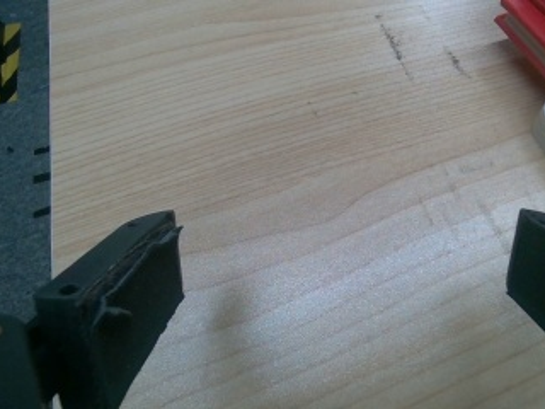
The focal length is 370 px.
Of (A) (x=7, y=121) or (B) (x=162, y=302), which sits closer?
(B) (x=162, y=302)

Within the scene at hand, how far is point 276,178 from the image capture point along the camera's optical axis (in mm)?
137

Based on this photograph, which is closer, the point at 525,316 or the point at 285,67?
the point at 525,316

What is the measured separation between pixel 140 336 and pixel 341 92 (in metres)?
0.116

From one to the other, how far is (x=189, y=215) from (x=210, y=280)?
0.084 feet

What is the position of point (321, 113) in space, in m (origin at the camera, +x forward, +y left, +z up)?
(0.146, -0.019, 0.036)

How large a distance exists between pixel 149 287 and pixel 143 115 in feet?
0.334

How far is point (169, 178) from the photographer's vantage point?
0.471ft

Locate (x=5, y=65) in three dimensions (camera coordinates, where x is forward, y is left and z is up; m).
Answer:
(1.118, 0.759, 0.397)

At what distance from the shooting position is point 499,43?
148mm

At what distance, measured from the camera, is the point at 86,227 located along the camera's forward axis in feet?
0.459

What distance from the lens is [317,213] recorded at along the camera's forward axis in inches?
5.04

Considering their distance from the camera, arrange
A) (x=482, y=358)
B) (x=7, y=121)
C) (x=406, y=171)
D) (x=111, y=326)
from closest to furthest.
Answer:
(x=111, y=326)
(x=482, y=358)
(x=406, y=171)
(x=7, y=121)

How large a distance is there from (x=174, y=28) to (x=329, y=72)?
0.081 m

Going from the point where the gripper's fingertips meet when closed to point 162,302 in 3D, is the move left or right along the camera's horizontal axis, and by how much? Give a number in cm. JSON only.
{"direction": "left", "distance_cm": 4.3}

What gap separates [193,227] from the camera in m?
0.133

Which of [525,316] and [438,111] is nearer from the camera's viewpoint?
[525,316]

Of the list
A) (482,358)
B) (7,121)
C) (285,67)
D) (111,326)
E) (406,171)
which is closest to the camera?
(111,326)

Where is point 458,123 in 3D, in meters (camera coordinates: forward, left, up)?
(0.135, -0.071, 0.031)

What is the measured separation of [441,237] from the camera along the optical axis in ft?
0.385

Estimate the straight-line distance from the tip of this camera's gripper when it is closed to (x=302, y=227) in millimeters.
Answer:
17

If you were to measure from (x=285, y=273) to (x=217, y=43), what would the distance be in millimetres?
113

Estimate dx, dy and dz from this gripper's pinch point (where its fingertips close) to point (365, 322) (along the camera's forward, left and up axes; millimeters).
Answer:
(-2, -9, -29)

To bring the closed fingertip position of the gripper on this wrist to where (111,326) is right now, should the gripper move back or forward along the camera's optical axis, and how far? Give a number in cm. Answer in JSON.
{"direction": "back", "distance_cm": 4.7}

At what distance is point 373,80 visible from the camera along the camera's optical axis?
0.149 meters

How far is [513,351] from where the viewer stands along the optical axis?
0.100 meters
